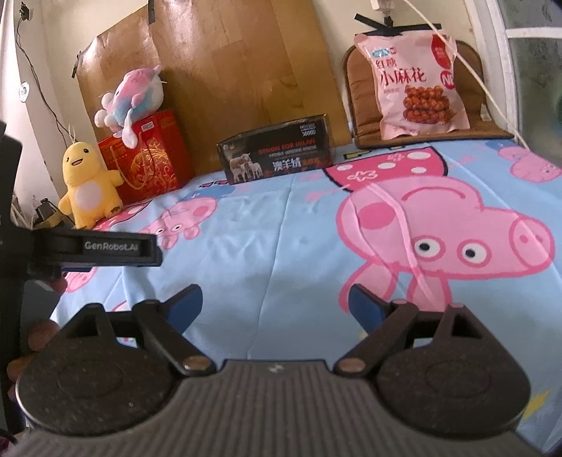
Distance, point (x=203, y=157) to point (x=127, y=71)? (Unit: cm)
35.5cm
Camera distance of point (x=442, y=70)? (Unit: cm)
37.4cm
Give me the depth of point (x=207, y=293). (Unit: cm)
22.8cm
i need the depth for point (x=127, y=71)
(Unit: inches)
22.1in
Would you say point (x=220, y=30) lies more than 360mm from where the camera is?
yes
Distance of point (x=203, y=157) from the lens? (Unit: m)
0.667m
